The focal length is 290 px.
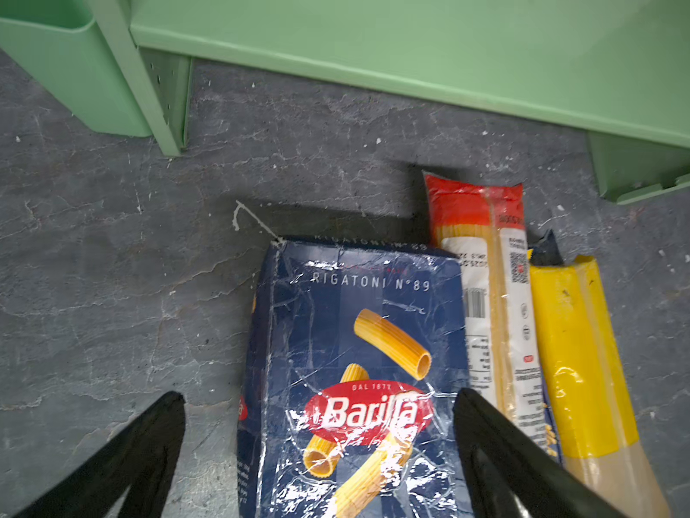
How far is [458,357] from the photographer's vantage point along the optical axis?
0.210 m

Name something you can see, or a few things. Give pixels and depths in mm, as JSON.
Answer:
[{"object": "box", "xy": [354, 358], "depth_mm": 193}]

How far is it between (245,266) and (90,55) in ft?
0.507

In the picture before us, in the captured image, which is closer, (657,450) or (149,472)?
(149,472)

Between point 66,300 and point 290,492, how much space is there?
0.196 metres

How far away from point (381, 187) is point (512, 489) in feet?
0.810

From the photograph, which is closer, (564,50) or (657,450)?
(564,50)

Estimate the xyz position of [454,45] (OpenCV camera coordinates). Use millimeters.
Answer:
(66, -122, 177)

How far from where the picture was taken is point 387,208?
28.9 cm

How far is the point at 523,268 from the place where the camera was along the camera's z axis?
24.9 cm

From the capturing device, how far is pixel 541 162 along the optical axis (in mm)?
368

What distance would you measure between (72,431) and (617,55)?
18.19 inches

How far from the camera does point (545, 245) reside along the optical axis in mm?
309

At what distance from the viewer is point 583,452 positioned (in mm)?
252

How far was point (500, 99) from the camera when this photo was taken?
0.182 meters

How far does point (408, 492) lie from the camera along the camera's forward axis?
0.190 metres

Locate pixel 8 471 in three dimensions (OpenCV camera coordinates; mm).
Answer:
(-214, 126, 171)

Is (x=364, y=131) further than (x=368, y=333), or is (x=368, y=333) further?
(x=364, y=131)
